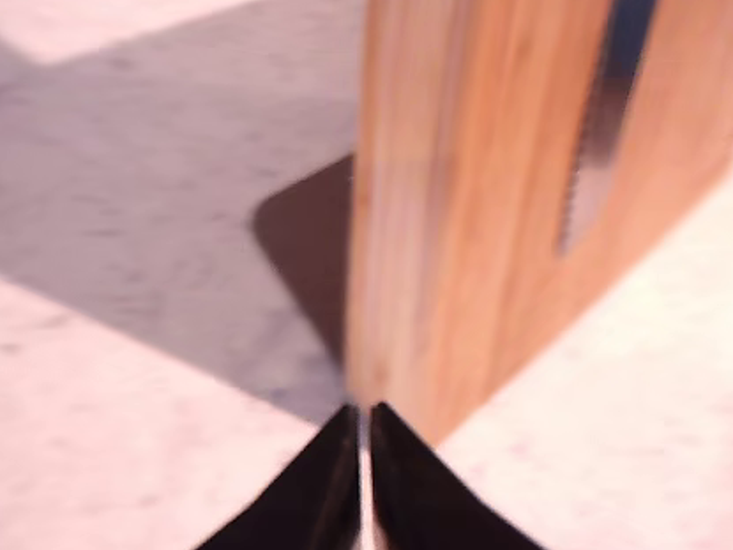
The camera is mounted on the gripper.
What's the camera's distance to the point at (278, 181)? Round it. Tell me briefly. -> The depth is 35 centimetres.
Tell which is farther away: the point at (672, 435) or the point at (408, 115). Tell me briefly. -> That's the point at (672, 435).
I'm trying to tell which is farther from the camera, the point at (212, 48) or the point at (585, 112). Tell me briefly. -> The point at (212, 48) is farther.
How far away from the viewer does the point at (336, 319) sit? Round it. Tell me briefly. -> 32 centimetres from the camera.
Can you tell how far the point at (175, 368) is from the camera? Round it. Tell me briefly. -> The depth is 28 centimetres.
